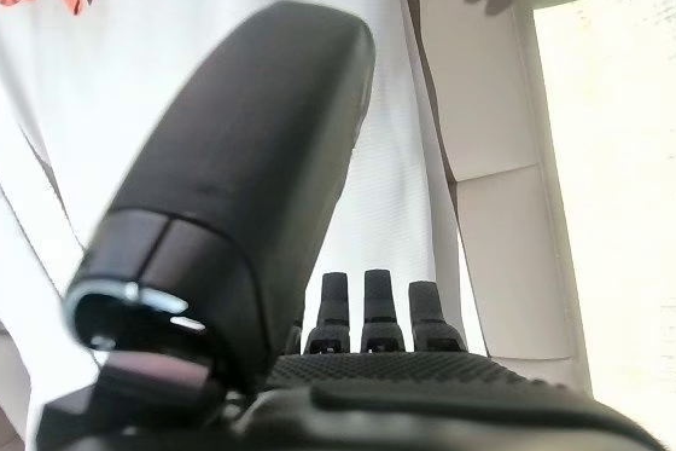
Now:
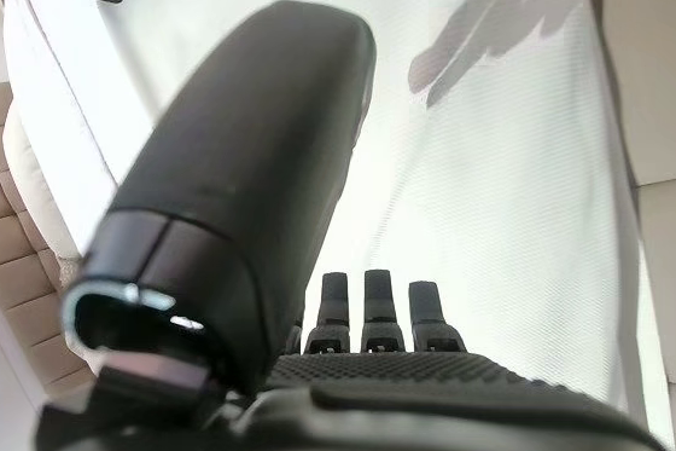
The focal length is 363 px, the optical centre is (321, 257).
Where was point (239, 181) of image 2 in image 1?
on the gripper
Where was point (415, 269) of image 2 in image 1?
hidden
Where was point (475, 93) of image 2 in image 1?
hidden
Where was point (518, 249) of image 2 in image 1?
[355, 231]
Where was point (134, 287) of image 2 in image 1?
on the gripper
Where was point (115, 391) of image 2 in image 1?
on the gripper
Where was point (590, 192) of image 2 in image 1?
[415, 181]
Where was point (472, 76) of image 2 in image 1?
hidden
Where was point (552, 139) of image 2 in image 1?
[381, 130]
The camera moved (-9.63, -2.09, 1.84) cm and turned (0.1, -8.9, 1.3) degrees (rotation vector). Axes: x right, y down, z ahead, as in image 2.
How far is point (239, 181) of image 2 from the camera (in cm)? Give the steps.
Match in image 1: it moves with the camera, so can't triangulate
Depth ~ 5.2 cm
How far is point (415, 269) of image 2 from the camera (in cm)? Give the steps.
Match in image 1: hidden, so can't triangulate
Depth ~ 39.2 cm
